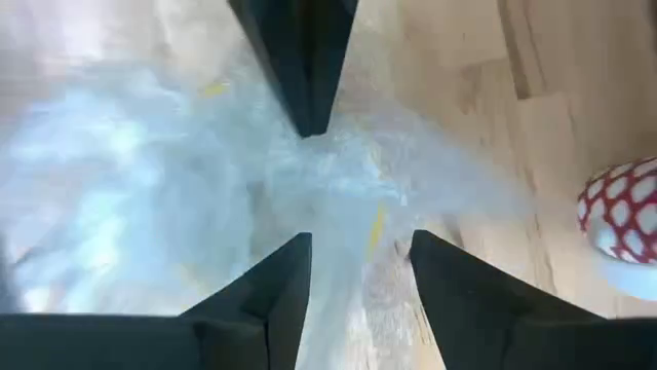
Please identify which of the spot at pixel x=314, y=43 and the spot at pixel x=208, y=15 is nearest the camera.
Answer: the spot at pixel x=314, y=43
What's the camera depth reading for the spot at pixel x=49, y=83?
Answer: 9 in
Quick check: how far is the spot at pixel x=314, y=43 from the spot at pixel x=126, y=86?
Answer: 7 in
